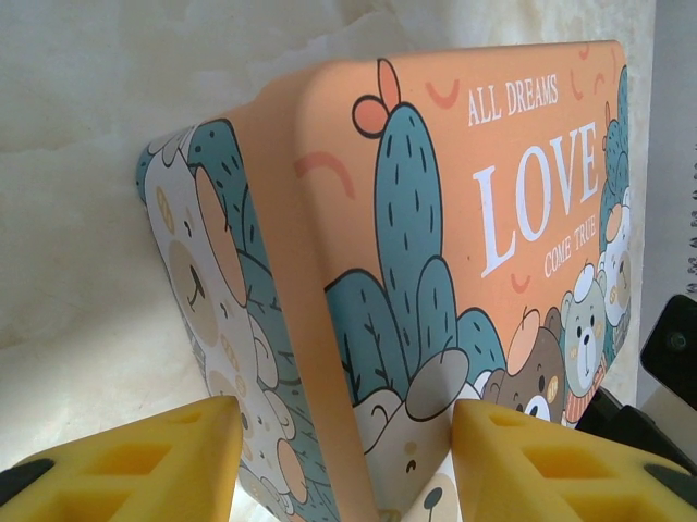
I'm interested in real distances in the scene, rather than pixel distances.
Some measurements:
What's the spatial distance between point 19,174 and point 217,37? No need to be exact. 3 inches
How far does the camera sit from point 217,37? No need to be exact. 5 inches
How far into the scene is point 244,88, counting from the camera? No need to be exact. 5 inches
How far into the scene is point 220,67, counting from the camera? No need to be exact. 5 inches
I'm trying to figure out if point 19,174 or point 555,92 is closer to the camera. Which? point 19,174
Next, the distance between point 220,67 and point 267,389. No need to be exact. 4 inches
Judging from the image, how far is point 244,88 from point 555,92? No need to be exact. 4 inches
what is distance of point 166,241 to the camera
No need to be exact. 4 inches
